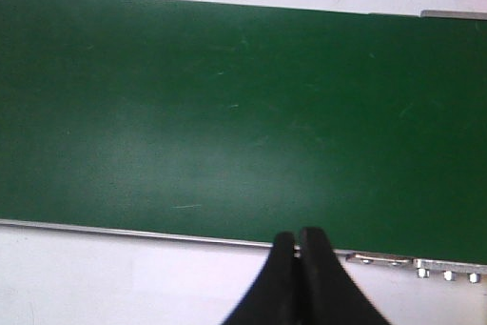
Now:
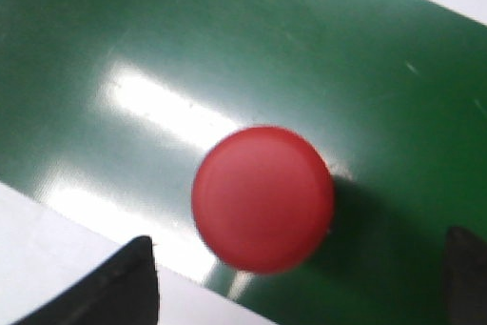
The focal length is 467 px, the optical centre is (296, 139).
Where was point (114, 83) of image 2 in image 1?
out of view
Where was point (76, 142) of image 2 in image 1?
out of view
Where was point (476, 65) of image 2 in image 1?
[210, 28]
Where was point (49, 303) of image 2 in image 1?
on the gripper
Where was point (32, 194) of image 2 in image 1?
out of view
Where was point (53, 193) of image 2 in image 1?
out of view
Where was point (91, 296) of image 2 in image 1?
on the gripper
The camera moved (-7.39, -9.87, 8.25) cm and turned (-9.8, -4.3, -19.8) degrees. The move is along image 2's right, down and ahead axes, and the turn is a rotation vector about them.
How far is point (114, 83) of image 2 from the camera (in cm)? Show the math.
In image 1: out of view, so can't triangulate
Estimated depth ≈ 20.5 cm
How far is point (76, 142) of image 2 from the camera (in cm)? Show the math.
In image 1: out of view, so can't triangulate
Estimated depth ≈ 20.2 cm
